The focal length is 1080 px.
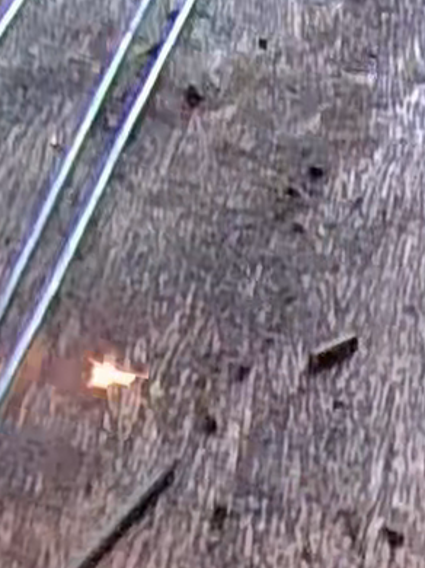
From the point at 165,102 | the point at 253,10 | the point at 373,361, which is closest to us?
the point at 373,361

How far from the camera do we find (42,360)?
0.931m

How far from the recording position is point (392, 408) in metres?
0.899

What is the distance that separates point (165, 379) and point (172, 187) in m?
0.270

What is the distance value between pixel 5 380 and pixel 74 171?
324 millimetres

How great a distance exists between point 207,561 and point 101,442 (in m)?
0.142

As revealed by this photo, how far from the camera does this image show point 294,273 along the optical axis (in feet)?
3.344

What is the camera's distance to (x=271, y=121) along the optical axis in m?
1.201

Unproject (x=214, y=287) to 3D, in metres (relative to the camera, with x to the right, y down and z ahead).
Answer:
(0.003, 0.004, 1.011)

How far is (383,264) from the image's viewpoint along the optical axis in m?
1.023

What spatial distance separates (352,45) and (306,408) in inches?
22.85

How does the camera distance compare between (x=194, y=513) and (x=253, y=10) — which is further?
(x=253, y=10)

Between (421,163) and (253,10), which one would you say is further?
(253,10)

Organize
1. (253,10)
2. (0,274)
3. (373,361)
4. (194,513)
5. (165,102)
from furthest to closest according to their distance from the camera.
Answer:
(253,10)
(165,102)
(0,274)
(373,361)
(194,513)

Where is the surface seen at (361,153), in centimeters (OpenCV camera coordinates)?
(15.9, -13.8, 114.9)

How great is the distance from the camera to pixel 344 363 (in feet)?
3.071

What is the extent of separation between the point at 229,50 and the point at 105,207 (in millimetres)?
322

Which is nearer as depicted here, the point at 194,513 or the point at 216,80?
the point at 194,513

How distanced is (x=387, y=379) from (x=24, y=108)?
1.822ft

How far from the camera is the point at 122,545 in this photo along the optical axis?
801 millimetres

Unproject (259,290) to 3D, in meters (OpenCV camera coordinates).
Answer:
(0.044, 0.006, 1.007)

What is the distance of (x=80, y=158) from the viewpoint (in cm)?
120.1

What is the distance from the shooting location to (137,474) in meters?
0.850
